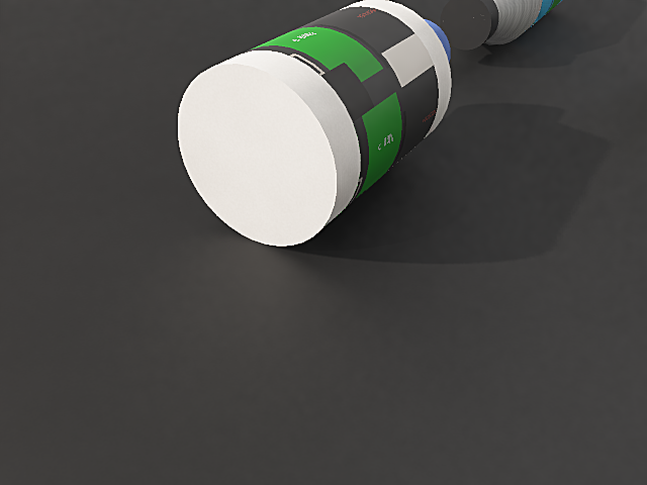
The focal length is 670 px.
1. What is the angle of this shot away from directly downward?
56°
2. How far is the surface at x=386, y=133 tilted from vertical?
7°
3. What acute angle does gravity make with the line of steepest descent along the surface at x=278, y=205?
0°
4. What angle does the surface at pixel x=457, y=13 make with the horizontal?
90°
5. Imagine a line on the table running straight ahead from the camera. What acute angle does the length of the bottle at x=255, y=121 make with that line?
31°
